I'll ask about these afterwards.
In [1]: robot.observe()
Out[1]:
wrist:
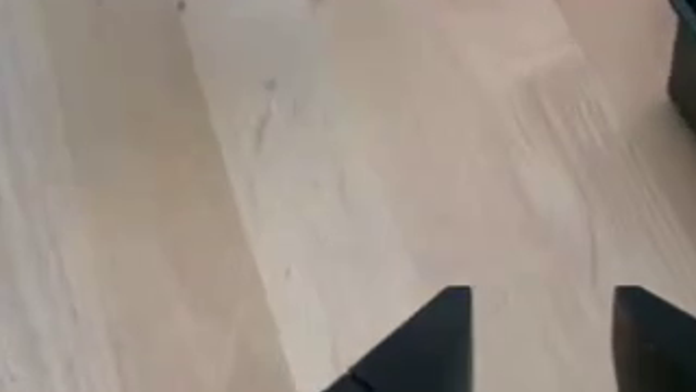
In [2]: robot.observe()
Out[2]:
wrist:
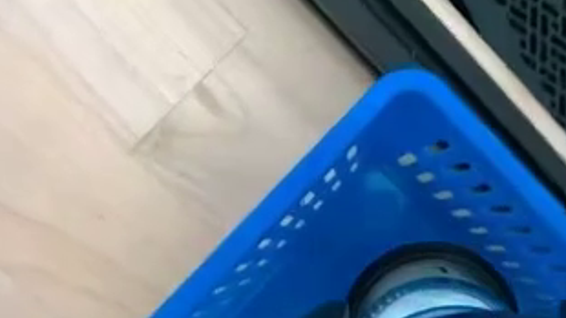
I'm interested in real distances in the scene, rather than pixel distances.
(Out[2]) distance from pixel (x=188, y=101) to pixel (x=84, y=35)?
32 millimetres.
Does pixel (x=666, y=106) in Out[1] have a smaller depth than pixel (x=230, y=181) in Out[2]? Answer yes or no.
No.
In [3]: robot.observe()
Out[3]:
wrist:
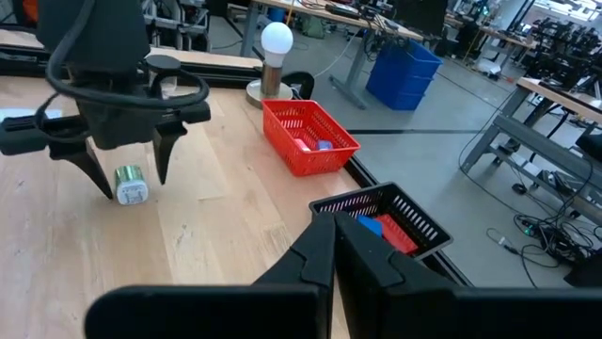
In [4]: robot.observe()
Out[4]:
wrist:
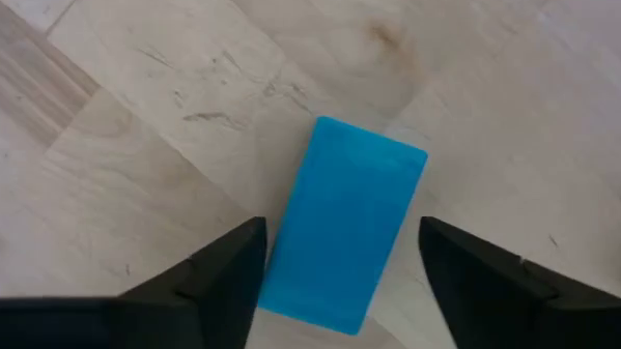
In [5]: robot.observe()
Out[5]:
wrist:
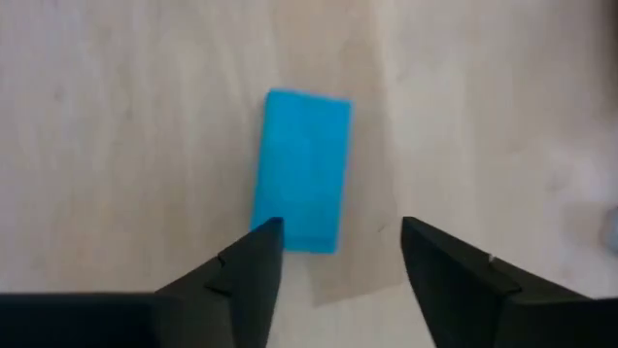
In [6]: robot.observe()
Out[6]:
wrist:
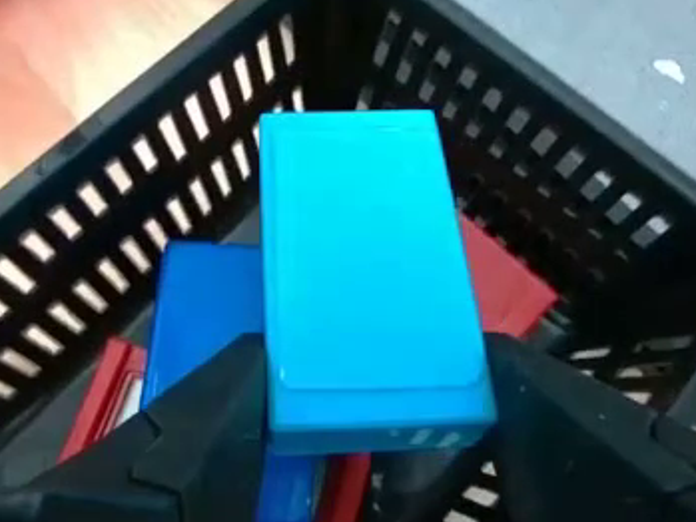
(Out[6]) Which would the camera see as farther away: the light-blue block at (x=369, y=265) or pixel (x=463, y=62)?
Pixel (x=463, y=62).
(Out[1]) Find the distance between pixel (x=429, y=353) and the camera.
80 millimetres.
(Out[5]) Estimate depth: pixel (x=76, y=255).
118 millimetres.
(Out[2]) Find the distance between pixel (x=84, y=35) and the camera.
178 millimetres.
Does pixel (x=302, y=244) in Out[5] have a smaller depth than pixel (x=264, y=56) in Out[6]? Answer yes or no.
Yes.
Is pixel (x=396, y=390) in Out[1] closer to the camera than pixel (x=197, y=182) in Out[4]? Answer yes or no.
Yes.
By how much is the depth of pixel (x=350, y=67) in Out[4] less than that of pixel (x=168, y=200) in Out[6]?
30 millimetres.
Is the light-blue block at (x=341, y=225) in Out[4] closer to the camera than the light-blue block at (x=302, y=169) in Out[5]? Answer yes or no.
Yes.
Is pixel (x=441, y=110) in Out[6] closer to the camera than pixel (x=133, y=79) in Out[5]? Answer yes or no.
No.
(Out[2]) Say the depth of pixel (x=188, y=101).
178 millimetres.
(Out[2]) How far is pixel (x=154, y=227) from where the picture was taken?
177 millimetres.
